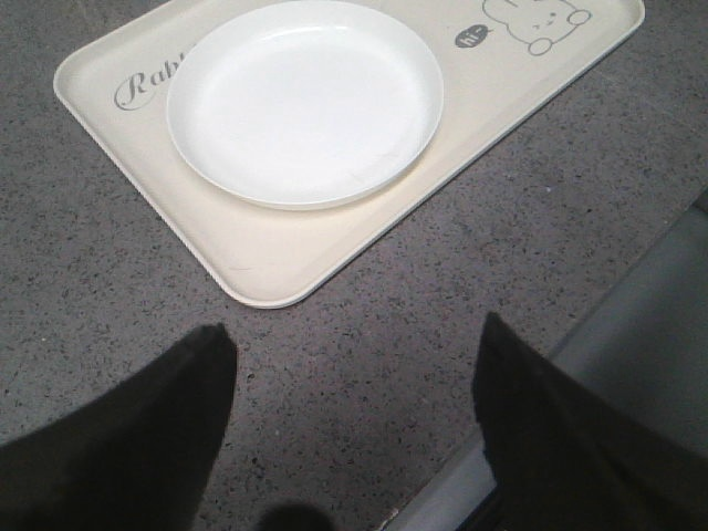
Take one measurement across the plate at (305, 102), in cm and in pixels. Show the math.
True span ≈ 18.2 cm
Opposite edges: (167, 104), (441, 104)
Span in the image = 441 - 167 = 274 px
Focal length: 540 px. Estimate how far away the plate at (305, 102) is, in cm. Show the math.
Depth = focal length · true span / span in the image = 540 · 18.2 / 274 = 35.9 cm
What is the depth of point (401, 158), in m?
0.349
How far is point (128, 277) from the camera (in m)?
0.321
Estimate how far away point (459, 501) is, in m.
0.255
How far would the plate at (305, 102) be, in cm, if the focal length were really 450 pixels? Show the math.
Depth = focal length · true span / span in the image = 450 · 18.2 / 274 = 29.9 cm
